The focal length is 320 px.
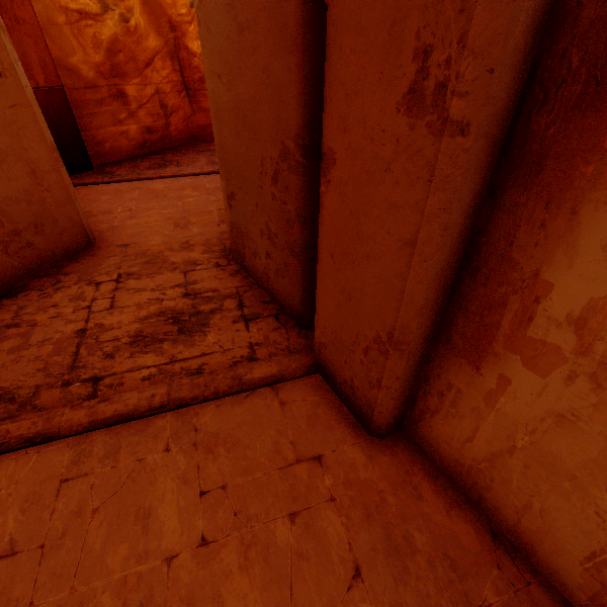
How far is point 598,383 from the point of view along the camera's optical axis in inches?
57.0

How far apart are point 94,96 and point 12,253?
246 inches

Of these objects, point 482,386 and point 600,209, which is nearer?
point 600,209

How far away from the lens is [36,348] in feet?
11.7

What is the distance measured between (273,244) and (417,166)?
2317 millimetres

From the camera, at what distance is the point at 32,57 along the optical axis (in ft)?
22.6

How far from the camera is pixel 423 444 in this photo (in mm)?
2687

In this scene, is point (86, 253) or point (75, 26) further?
point (75, 26)

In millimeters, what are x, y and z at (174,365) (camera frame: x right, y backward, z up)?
(-1354, -3383, -651)

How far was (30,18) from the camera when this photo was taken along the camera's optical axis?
664 cm

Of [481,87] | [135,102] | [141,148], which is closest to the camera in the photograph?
[481,87]

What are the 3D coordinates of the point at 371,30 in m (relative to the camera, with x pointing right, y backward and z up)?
(0.31, -1.47, 1.25)

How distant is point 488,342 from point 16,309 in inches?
205

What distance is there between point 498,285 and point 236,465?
2264mm

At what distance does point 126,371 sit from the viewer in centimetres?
331

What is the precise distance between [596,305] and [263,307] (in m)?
3.29

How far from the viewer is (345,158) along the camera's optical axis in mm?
1910

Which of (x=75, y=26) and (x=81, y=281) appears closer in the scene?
(x=81, y=281)

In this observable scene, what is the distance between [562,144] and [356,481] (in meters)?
2.42

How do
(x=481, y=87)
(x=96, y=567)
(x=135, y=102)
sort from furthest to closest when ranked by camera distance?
(x=135, y=102) > (x=96, y=567) > (x=481, y=87)

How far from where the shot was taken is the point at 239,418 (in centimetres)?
292

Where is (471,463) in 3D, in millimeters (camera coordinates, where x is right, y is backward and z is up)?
(1176, -2287, -1121)

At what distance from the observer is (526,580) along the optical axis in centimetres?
206
